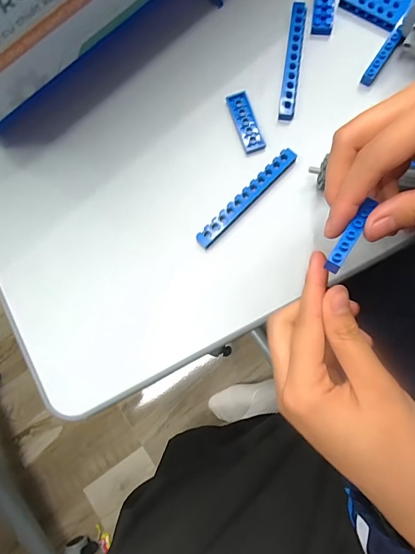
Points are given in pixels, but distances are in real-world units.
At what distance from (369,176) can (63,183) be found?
22.5 centimetres

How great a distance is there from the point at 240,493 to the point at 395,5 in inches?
20.07

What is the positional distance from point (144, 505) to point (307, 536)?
0.190m

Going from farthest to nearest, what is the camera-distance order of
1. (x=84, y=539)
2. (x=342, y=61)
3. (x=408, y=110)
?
(x=84, y=539) → (x=342, y=61) → (x=408, y=110)

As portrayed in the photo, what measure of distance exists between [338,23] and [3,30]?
0.241 m

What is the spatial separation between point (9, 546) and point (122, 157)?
3.191 ft

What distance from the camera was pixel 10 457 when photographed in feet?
2.703

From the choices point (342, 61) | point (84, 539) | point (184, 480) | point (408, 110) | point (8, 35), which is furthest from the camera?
point (84, 539)

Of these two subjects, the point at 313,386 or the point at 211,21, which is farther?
the point at 211,21

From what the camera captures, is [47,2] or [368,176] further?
[47,2]

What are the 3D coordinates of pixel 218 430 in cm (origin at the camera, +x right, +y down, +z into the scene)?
(1.9, 25.7, 62.1)

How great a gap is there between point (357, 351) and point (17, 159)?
28.0 centimetres

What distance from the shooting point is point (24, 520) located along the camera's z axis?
70.7 cm

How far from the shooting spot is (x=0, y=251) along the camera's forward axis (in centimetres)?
28.2

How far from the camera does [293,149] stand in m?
0.280

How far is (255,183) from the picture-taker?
272 millimetres

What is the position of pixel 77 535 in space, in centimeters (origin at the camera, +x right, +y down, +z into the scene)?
(-28.4, 56.3, 81.1)

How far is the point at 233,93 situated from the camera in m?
0.285

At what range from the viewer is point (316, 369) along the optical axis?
199 mm

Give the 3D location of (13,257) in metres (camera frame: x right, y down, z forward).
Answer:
(-0.148, -0.015, 0.284)

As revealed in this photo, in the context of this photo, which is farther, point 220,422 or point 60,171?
point 220,422

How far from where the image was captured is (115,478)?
2.741 ft

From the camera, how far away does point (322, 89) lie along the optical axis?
0.940 ft
